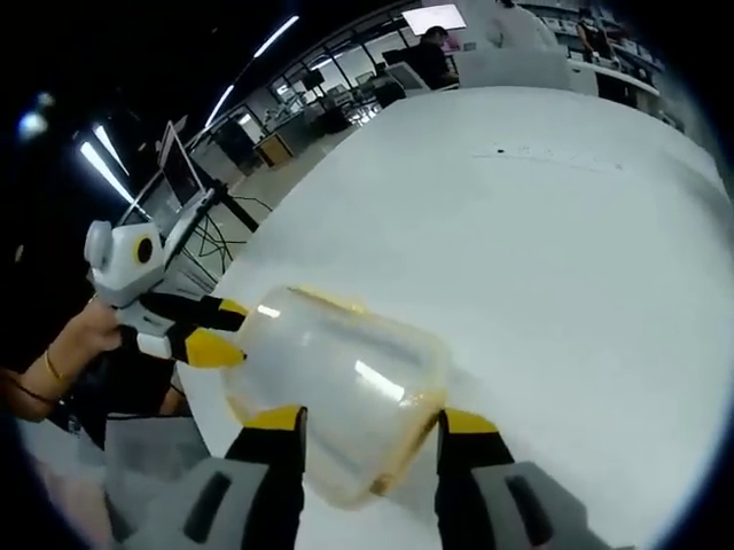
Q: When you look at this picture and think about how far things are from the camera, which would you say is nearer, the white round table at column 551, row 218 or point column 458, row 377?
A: point column 458, row 377
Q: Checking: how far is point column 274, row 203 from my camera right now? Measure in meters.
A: Its depth is about 2.67 meters.
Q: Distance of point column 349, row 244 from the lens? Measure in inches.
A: Roughly 12 inches from the viewpoint.
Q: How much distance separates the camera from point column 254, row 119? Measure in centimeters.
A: Somewhere near 384 centimeters.
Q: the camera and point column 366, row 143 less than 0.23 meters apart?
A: nope
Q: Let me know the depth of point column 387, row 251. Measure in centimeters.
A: Maybe 27 centimeters.
